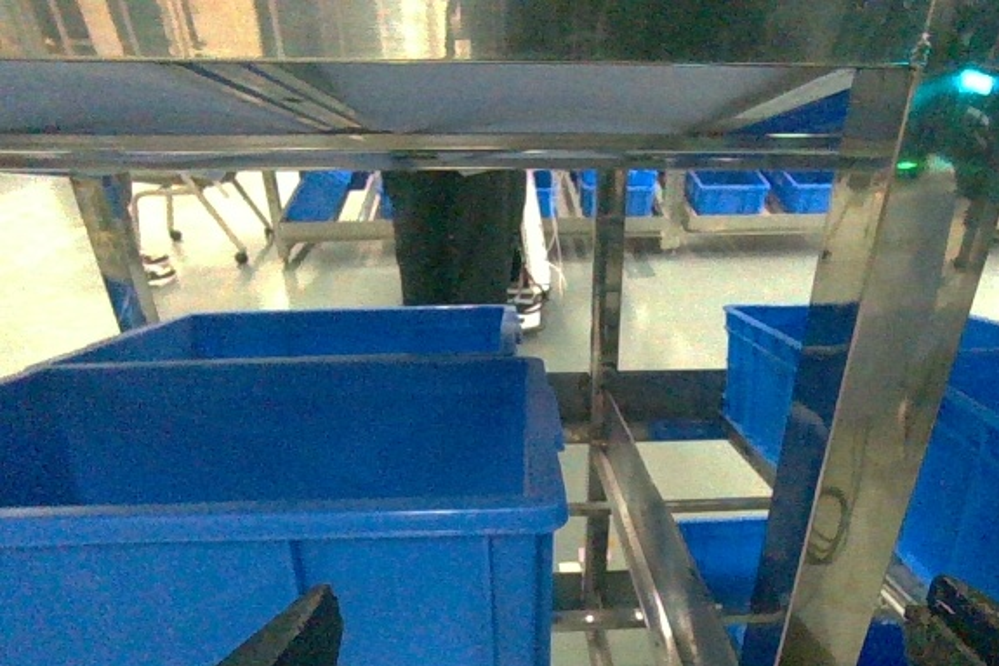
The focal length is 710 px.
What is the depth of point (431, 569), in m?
0.367
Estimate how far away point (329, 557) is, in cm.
36.0
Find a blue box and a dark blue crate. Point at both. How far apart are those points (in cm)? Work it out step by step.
Blue box: at (167, 546), depth ≈ 35.1 cm
Dark blue crate: at (252, 331), depth ≈ 95.8 cm
Gap across the image ≈ 30.7 cm
Depth gap = 95.8 - 35.1 = 60.7 cm
Total distance = √(gap across the image² + depth gap²) = √(30.7² + 60.7²) = 68.0 cm
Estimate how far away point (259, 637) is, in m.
0.087
